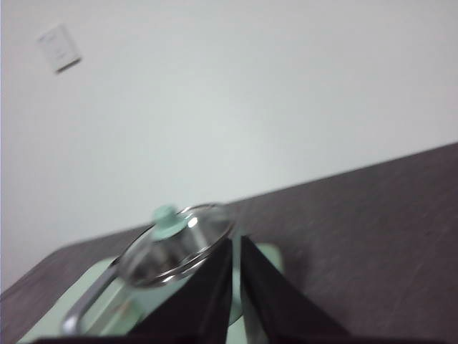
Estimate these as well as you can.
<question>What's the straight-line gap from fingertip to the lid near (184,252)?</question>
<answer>About 289mm</answer>
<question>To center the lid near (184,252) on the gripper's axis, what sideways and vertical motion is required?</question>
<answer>Left by 62mm and down by 165mm</answer>
